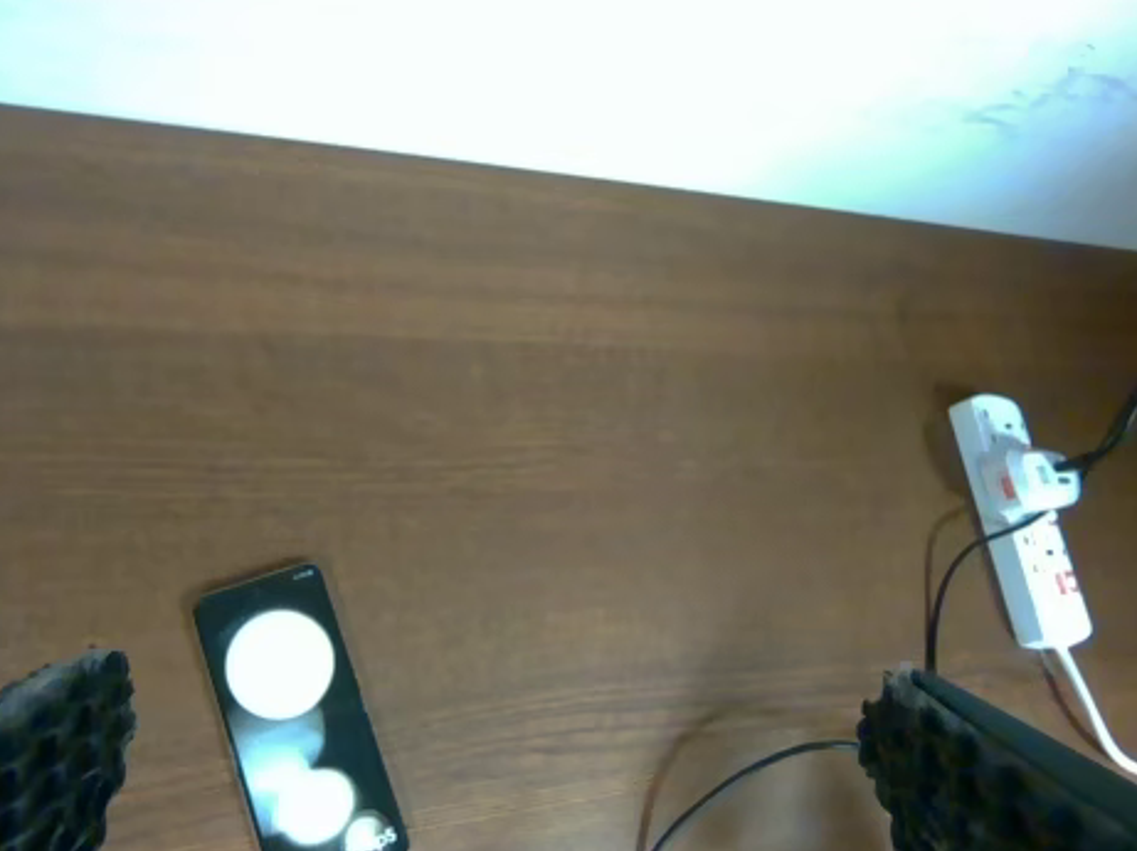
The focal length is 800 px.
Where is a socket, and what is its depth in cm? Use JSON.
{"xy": [1034, 566], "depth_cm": 63.3}
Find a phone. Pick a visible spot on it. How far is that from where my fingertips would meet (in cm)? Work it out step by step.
Where the fingertips would meet: pixel (508, 706), depth ≈ 9.5 cm
Phone: pixel (287, 694), depth ≈ 42.7 cm
Ahead = object depth - fingertip depth = 42.7 - 9.5 = 33.2 cm
Right of the fingertips ≈ -12.2 cm
Down from the fingertips ≈ 11.1 cm
Straight-line distance = sqrt(ahead^2 + right^2 + down^2) = sqrt(33.2^2 + (-12.2)^2 + 11.1^2) = 37.1 cm
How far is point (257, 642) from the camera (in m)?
0.431
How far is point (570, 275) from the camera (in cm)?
60.4
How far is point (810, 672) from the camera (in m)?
0.555
